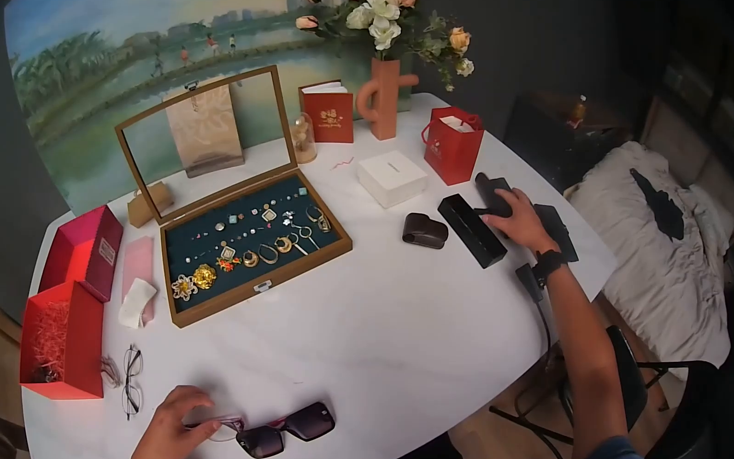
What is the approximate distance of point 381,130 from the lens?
0.718 meters

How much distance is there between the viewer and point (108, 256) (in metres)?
0.434

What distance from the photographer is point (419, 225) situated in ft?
1.654

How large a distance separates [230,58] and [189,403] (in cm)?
70.5

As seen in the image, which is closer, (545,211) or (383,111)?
(545,211)

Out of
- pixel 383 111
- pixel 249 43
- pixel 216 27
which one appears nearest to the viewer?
pixel 216 27

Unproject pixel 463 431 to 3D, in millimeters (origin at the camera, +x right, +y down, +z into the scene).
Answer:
(377, 759, 830)

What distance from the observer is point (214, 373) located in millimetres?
353

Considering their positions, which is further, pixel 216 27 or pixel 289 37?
pixel 289 37

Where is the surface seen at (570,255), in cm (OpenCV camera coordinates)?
(43.8, 5.5, 49.2)

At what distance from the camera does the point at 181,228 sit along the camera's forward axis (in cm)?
50.2

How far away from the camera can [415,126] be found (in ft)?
2.594

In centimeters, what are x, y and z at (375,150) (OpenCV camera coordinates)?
(2.3, -20.4, 71.2)

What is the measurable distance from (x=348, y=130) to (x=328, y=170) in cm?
13.2

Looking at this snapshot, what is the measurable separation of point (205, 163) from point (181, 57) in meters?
0.288

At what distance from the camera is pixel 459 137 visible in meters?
0.554

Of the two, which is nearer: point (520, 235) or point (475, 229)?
point (520, 235)

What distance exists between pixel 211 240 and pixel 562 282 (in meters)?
0.618

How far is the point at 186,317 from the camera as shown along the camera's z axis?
0.391 metres

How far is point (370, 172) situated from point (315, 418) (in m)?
0.457

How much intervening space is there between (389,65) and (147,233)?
2.272 feet

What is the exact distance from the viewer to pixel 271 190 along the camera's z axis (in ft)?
1.912

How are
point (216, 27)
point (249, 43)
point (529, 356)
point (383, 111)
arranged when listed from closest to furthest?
1. point (529, 356)
2. point (216, 27)
3. point (249, 43)
4. point (383, 111)
